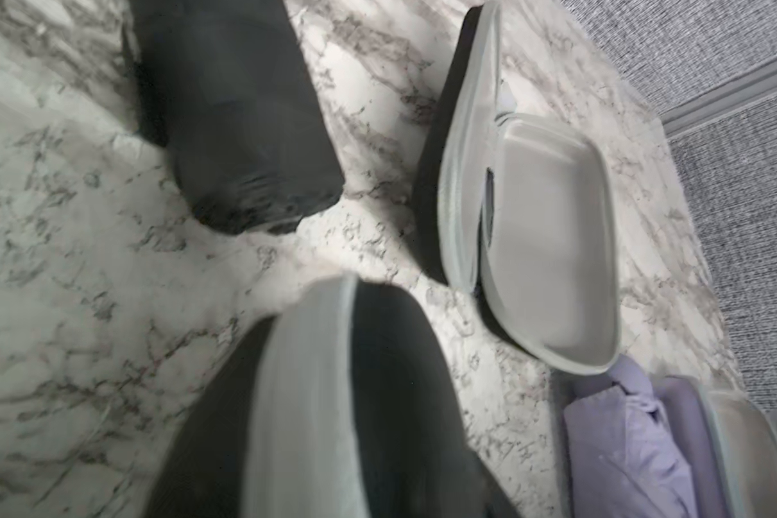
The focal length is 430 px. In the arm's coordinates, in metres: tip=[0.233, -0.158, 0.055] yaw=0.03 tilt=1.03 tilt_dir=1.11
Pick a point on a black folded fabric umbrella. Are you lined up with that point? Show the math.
Black folded fabric umbrella: at (223, 54)
Spot straight below the gripper: (231, 456)
Offset right in the picture ≈ -0.027 m
Offset up in the picture ≈ 0.110 m
Picture right, in the arm's axes = (cos(yaw), sin(yaw)) = (cos(0.03), sin(0.03)) = (1.000, 0.030)
Picture up, in the arm's axes = (-sin(yaw), cos(yaw)) = (-0.030, 1.000)
Move = offset right * picture right + offset up * picture up = -0.027 * (1.000, 0.030) + 0.110 * (-0.030, 1.000) = (-0.030, 0.109) m
Target = tip + move = (0.233, -0.158) + (-0.030, 0.109) = (0.203, -0.049) m
Distance to move = sqrt((-0.030)^2 + 0.109^2) = 0.113 m
Lined up (within 0.02 m)? 0.113 >= 0.02, so no
